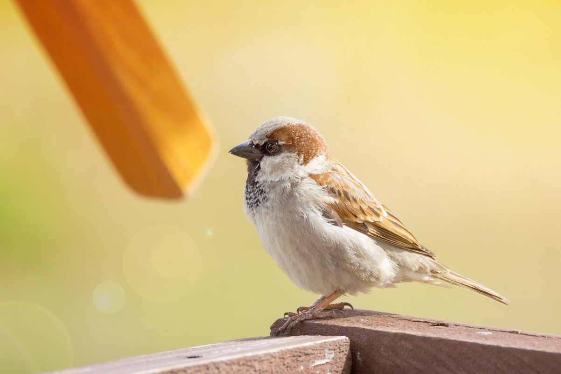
Measured across, the sparrow comes to 76 millimeters.
The physical length of the sparrow comes to roughly 137 millimeters.
